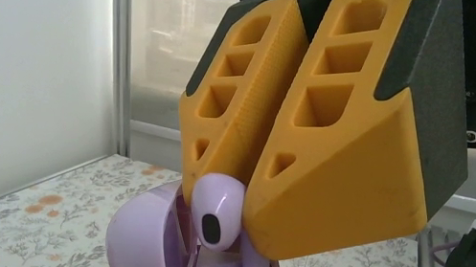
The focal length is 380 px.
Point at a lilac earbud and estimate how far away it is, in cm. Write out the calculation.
Pixel: (218, 193)
Opposite edges: (212, 249), (220, 174)
Size in the image = √((220 − 212)² + (249 − 174)²) = 75 px
True size ≈ 1.5 cm
Distance = focal length × true size ÷ size in the image = 380 × 1.5 ÷ 75 = 7.6 cm
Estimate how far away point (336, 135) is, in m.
0.069
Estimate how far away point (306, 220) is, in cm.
7.6
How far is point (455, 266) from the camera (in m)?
0.414
